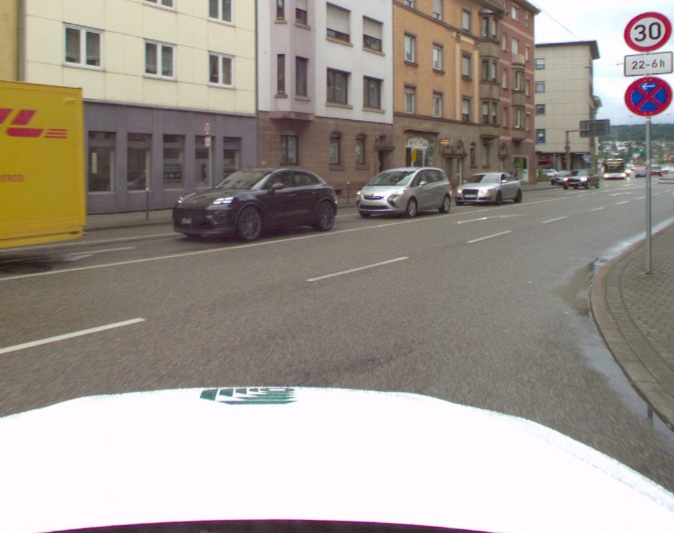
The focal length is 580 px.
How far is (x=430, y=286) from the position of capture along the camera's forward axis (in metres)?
8.24

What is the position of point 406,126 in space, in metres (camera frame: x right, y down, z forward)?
(4.19, -8.52, 35.86)

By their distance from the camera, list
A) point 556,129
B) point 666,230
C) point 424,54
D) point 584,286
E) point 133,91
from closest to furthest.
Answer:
point 584,286 < point 666,230 < point 133,91 < point 424,54 < point 556,129

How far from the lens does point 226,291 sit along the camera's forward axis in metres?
7.41

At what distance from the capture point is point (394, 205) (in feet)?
61.3

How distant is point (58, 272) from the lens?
8232mm

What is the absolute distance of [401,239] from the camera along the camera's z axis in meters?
13.4

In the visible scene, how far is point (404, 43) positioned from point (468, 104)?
438 inches

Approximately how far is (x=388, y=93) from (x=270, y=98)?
11073 millimetres

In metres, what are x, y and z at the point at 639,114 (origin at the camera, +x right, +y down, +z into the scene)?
(4.40, -2.27, 9.16)

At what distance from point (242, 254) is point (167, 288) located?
3.40 metres

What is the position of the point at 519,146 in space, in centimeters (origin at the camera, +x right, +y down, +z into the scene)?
(1597, -1069, 5380)

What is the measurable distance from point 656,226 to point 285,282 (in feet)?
44.4

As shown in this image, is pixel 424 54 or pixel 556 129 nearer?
pixel 424 54

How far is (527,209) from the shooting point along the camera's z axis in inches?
915

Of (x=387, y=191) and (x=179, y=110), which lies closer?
(x=387, y=191)

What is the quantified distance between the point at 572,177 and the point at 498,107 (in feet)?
26.5

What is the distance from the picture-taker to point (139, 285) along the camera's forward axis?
755cm

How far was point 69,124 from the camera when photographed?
8550 millimetres

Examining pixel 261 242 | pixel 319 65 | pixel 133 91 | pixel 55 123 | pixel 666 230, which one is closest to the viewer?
pixel 55 123

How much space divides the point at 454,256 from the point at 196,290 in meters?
5.45

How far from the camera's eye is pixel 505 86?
164 ft

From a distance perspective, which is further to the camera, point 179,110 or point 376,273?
point 179,110
